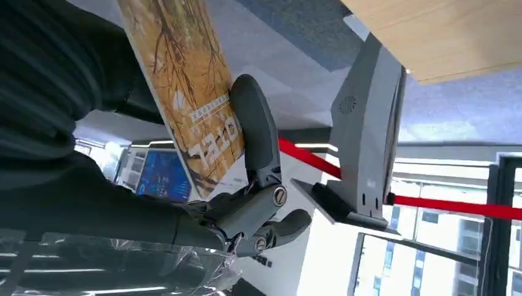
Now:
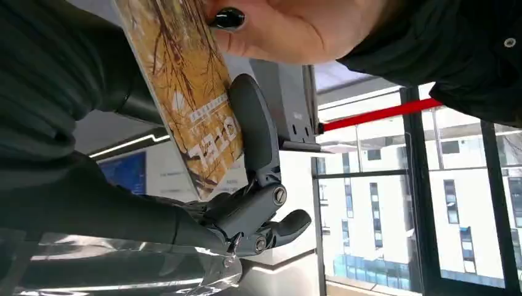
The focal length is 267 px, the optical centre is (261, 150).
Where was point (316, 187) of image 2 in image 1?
[360, 241]
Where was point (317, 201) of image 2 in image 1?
[357, 256]
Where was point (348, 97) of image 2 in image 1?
[424, 157]
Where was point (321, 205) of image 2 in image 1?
[361, 263]
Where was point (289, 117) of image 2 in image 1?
[361, 184]
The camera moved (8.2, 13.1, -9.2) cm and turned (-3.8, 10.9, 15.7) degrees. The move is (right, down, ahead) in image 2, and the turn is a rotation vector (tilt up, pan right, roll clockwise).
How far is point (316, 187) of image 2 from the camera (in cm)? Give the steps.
In image 1: (360, 241)
Lens distortion: small
Without the rotation = (360, 241) rotated by (3.8, -10.9, -15.7) degrees = (322, 196)
Disparity in y = 196 - 187 = 9 px, too small to triangulate
Estimated depth: about 413.5 cm
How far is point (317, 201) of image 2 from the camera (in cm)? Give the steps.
In image 1: (357, 256)
Lens distortion: small
Without the rotation = (357, 256) rotated by (3.8, -10.9, -15.7) degrees = (322, 210)
Disparity in y = 210 - 201 = 9 px, too small to triangulate
Estimated depth: about 409.8 cm
